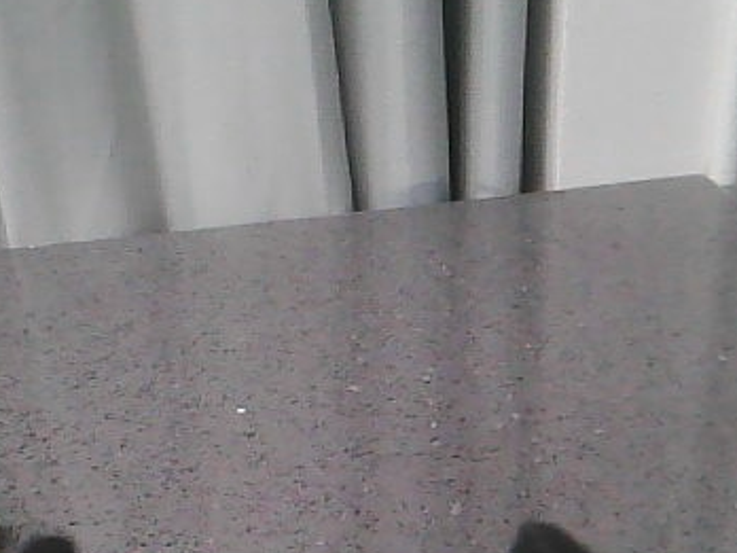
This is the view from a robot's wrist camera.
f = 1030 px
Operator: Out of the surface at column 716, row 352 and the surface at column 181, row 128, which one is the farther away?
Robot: The surface at column 181, row 128.
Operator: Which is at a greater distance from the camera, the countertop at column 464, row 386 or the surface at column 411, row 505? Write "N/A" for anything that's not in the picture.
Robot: The countertop at column 464, row 386.
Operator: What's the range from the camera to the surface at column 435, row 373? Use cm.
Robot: 55.3cm.
